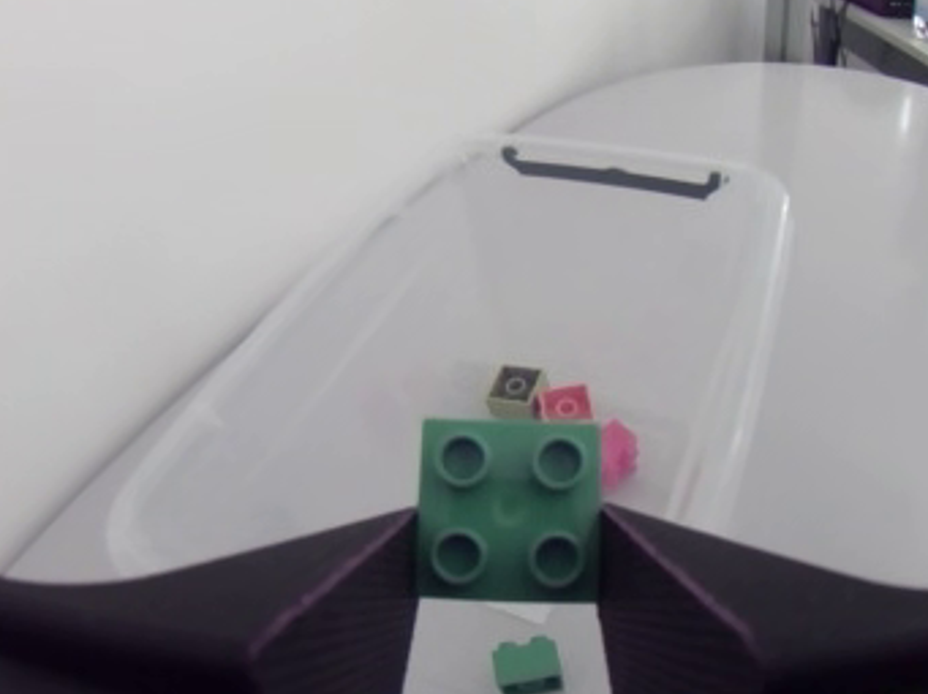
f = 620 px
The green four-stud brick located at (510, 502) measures 2.9cm across.
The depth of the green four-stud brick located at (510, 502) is 9.8cm.
